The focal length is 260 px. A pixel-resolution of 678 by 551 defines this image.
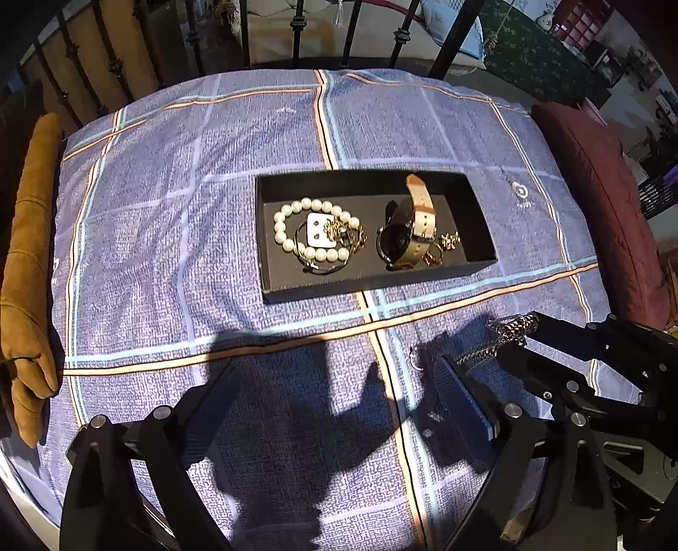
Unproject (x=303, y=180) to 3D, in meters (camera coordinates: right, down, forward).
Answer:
(-0.029, -0.087, 0.203)

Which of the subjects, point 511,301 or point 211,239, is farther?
point 511,301

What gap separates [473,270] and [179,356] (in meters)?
0.27

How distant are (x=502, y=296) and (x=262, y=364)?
0.24 m

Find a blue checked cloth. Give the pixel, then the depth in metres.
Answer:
(169, 211), 0.206 metres

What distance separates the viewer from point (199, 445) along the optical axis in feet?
0.22

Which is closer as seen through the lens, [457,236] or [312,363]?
[312,363]

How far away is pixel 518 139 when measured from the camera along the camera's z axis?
1.014 feet

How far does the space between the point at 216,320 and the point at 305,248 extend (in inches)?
3.69

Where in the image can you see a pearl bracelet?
(296,208)

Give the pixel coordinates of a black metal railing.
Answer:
(296, 33)

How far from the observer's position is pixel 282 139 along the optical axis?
248 mm

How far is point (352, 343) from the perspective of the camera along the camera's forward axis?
0.21 metres

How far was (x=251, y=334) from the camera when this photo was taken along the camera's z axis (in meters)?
0.19

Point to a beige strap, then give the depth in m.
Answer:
(418, 211), 0.178 m

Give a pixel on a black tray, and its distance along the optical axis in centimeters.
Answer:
(271, 237), 21.8 centimeters

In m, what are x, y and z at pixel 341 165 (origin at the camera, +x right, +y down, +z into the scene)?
(0.004, -0.125, 0.252)

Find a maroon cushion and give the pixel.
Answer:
(601, 203)

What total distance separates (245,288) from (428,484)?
23.3cm

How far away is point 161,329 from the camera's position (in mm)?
180

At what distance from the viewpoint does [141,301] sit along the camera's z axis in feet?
0.60

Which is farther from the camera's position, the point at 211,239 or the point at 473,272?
the point at 473,272

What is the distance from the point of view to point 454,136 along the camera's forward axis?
29.2 cm
